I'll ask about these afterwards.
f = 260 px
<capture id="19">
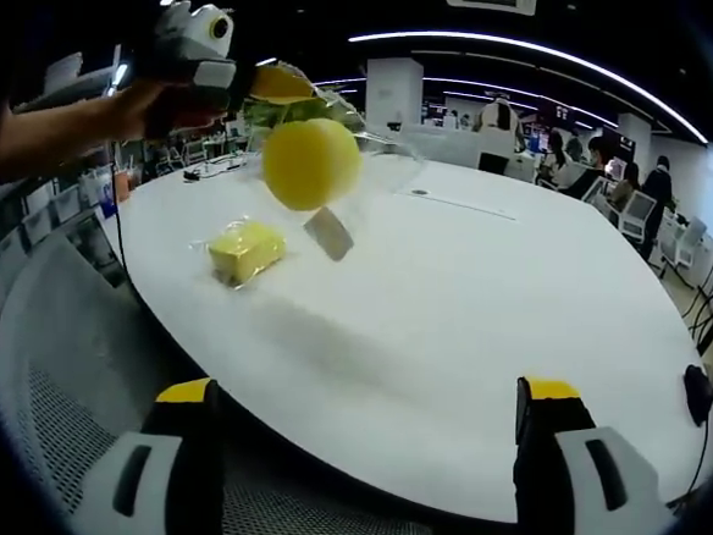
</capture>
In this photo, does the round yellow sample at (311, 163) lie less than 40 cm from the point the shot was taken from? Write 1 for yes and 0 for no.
1
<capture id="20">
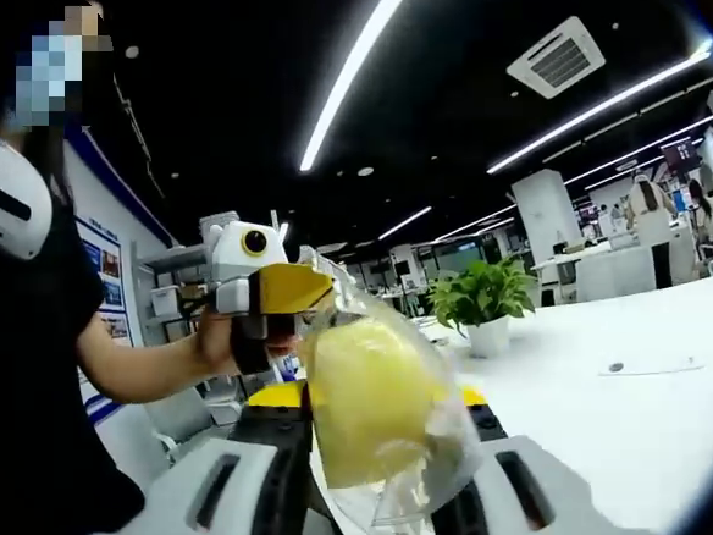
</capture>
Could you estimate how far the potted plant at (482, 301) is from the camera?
Roughly 67.6 cm.
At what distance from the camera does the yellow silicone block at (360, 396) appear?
Roughly 7.2 cm.
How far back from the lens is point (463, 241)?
Roughly 520.8 cm.
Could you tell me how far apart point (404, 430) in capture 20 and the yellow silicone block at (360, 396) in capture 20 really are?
Roughly 1.7 cm.
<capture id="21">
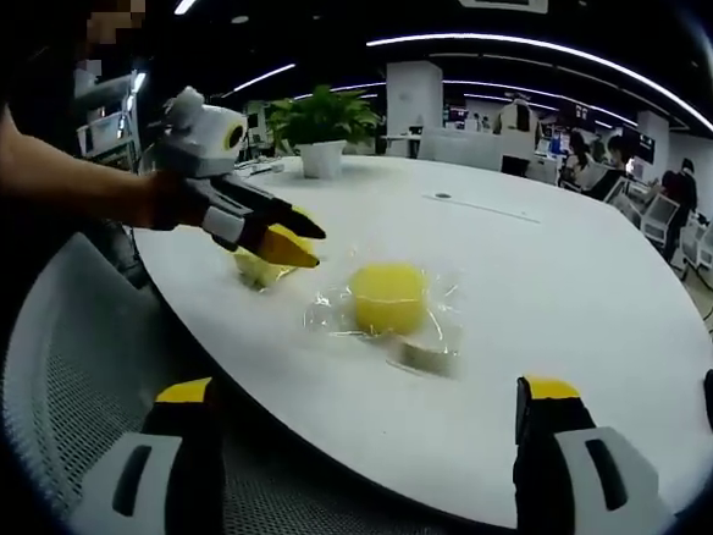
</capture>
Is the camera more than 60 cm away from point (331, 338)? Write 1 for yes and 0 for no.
0
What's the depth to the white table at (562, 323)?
Roughly 21.9 cm.
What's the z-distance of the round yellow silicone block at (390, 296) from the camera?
Roughly 23.0 cm.
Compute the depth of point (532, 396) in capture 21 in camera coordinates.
Roughly 7.3 cm.
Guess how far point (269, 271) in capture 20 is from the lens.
Roughly 13.3 cm.
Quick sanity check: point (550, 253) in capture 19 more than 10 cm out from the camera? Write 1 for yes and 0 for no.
1
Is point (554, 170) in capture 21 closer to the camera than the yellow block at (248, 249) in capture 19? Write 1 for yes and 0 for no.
0
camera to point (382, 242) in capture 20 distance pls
Roughly 573.8 cm.
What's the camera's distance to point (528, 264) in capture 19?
Roughly 34.0 cm.
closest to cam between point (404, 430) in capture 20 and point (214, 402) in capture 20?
Point (404, 430) in capture 20.
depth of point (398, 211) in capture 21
Roughly 51.6 cm.
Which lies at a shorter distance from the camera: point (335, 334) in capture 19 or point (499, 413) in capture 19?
Point (499, 413) in capture 19.
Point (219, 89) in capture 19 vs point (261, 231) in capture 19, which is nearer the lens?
Point (219, 89) in capture 19.
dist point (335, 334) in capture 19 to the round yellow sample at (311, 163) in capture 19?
Roughly 15.4 cm.
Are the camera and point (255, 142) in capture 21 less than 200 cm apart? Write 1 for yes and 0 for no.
0
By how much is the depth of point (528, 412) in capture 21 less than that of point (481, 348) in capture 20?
65.7 cm.
